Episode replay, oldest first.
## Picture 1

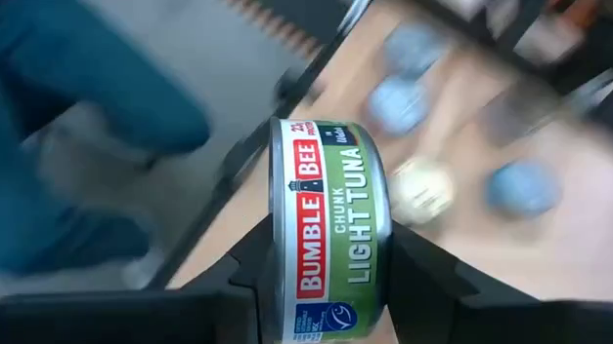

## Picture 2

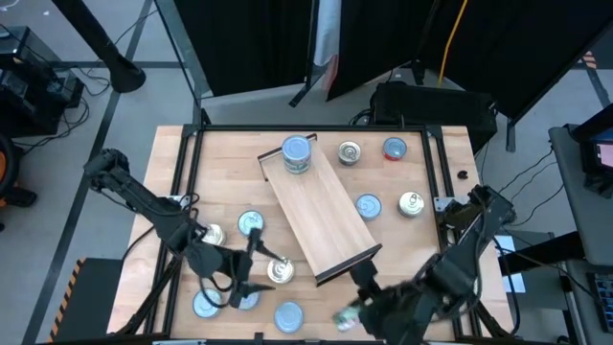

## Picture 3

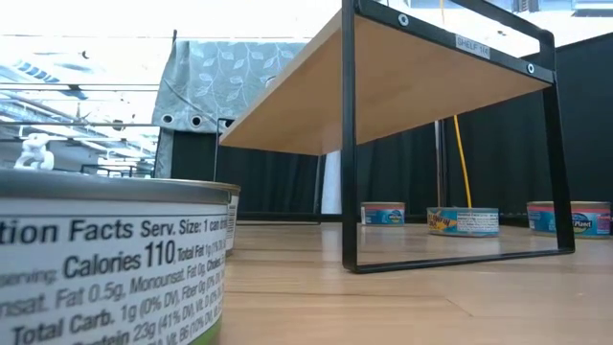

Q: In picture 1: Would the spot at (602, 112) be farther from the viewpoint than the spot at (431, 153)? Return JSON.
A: {"result": true}
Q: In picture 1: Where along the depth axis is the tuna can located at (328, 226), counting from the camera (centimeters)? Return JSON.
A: {"result_cm": 8.7}
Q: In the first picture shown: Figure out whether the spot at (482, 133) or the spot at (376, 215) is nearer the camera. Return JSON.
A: {"result": "spot at (376, 215)"}
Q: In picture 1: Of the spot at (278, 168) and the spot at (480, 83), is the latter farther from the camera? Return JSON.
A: {"result": true}
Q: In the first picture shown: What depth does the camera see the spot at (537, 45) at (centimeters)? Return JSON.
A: {"result_cm": 57.0}
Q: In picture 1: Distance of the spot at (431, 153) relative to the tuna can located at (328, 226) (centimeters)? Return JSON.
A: {"result_cm": 42.6}
